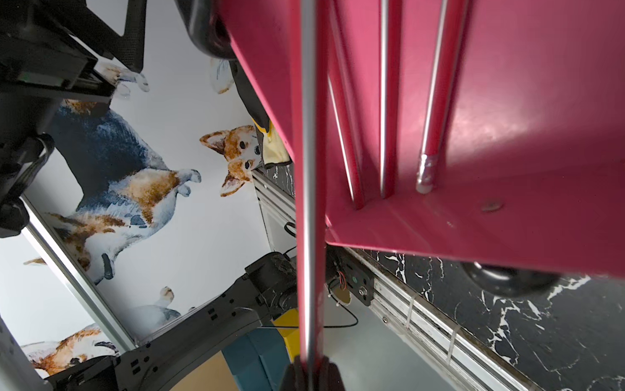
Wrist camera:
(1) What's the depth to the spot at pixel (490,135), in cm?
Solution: 10.3 cm.
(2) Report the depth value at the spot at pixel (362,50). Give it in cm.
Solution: 12.2 cm.
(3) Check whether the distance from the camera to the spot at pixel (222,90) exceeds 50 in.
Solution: No.
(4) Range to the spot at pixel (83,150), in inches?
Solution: 19.9 in.
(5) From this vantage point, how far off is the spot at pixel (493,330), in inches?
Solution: 10.6 in.
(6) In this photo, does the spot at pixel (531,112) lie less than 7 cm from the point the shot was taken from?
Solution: No.
